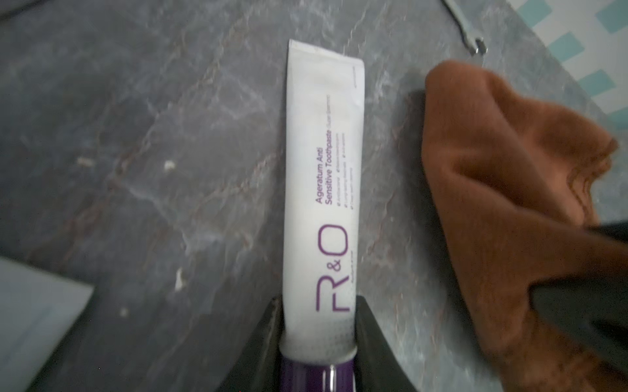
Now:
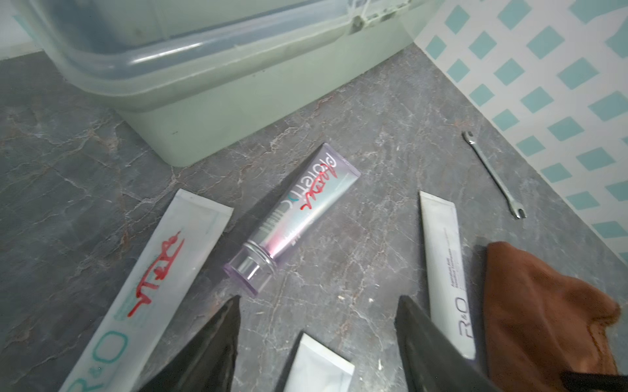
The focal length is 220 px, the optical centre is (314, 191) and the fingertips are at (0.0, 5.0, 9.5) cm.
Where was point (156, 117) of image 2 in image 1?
out of view
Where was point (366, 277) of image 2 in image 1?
[161, 123]
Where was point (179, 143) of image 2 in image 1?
out of view
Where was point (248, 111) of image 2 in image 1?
out of view
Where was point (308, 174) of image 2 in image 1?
out of view
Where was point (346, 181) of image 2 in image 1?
out of view
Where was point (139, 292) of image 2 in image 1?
out of view
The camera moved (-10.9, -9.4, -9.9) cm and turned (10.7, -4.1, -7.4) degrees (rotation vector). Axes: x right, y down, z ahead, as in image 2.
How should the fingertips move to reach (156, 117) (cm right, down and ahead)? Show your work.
Match in image 1: out of view, so can't triangulate
Estimated depth ≈ 12.2 cm
Right of the camera ≈ -8.8 cm
Down from the camera ≈ -3.9 cm
Offset = (right, down, depth) − fingertips = (-8.8, -3.9, 12.2) − (0.0, 5.0, 9.5) = (-8.8, -8.9, 2.7) cm
Would closing now pinch that exact spot? no
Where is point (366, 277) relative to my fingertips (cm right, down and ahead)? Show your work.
Match in image 1: (161, 123)
Lens distortion: small
Without the rotation = (161, 123) rotated by (-10.7, 4.1, 7.4) degrees = (196, 152)
Disparity in x = 196 − 366 = -170 px
Pixels from centre = 196 − 314 = -118 px
Depth = (focal length × move right − pixels from centre × move ahead) ÷ disparity = (220 × (-10.9) − (-118) × (-9.9)) ÷ (-170) = (-2398 − 1168.2) ÷ (-170) = -3566.2 ÷ (-170) = 21.0 cm
Right of the camera ≈ 4.9 cm
Down from the camera ≈ 7.7 cm
Offset = (right, down, depth) − fingertips = (4.9, 7.7, 21.0) − (0.0, 5.0, 9.5) = (4.9, 2.7, 11.5) cm
Would closing now pinch that exact spot? no
